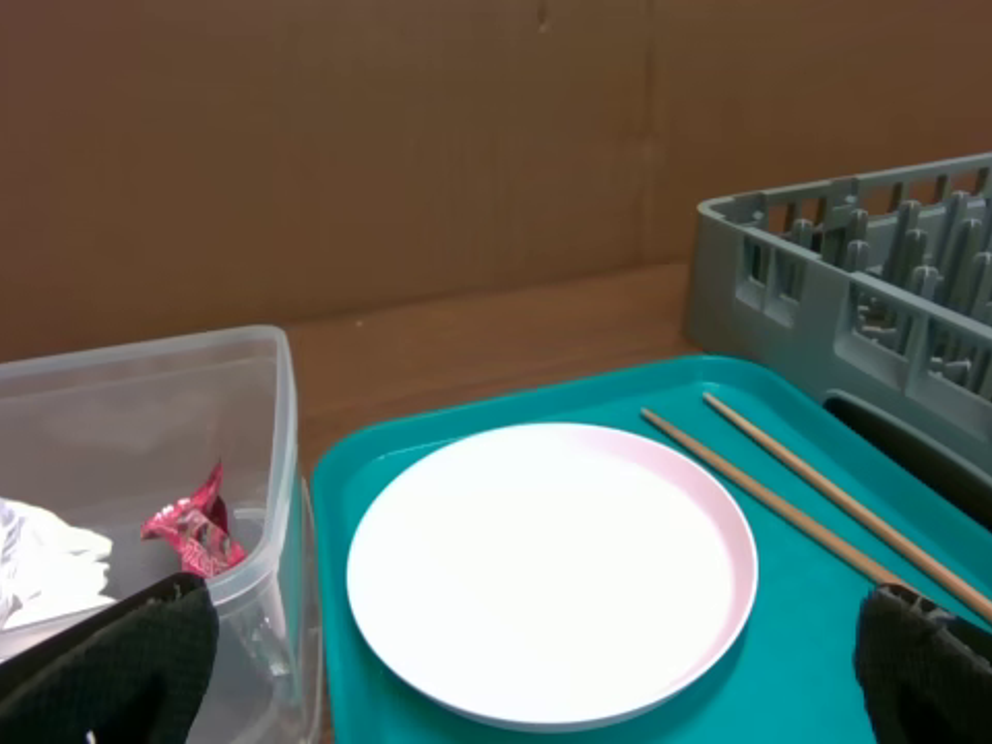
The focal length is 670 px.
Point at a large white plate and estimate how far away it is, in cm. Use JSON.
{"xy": [552, 554], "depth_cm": 32.5}
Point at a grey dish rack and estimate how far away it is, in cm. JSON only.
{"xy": [871, 308], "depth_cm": 39.4}
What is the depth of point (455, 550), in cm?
32.9
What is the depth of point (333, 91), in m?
0.52
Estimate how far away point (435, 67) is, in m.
0.53
